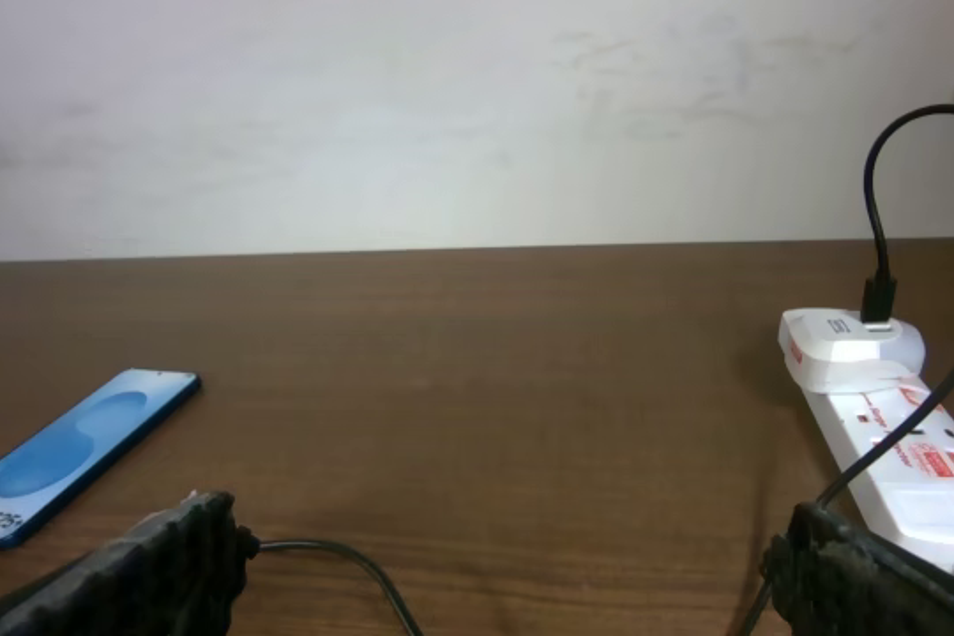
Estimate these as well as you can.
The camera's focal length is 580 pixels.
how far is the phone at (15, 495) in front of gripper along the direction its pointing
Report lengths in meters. approx. 0.191 meters
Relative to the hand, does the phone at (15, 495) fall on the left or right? left
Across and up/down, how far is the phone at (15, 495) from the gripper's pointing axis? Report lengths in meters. left: 0.300 meters; down: 0.168 meters
